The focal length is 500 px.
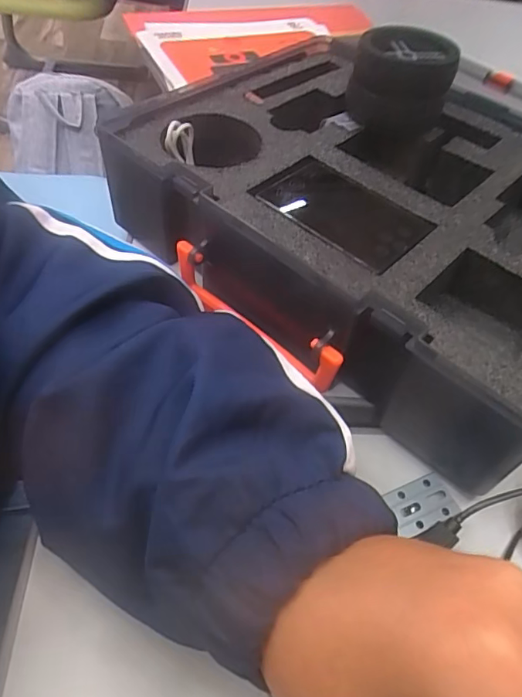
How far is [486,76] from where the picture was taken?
558 mm

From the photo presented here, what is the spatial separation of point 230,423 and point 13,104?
3.456ft

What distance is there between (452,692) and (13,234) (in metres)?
0.242

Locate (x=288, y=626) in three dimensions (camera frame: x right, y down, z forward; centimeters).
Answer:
(0.8, 7.7, 14.0)

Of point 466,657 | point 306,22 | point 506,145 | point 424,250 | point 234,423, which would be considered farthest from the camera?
point 306,22

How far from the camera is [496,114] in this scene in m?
0.362

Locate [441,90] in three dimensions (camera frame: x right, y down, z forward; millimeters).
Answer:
(117, -167, 326)

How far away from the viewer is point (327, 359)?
25.0cm

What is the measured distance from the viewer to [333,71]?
1.289 ft

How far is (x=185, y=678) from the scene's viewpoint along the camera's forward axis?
0.668ft

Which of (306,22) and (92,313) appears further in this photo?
(306,22)

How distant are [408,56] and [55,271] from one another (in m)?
0.269

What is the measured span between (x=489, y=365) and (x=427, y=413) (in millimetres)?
38

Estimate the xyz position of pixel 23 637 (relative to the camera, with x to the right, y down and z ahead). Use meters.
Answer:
(-0.097, 0.118, 0.205)

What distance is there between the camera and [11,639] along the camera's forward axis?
0.673 ft

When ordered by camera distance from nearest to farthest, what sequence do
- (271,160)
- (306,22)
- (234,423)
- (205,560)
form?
(205,560) < (234,423) < (271,160) < (306,22)

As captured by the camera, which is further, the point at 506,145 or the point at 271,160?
the point at 506,145

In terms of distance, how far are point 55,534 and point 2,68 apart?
1910 mm

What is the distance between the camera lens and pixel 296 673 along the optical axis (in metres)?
0.136

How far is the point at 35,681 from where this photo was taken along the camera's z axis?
19.8 cm

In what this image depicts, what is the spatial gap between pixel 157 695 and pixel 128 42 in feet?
6.091

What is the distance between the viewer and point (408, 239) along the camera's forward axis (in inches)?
10.66
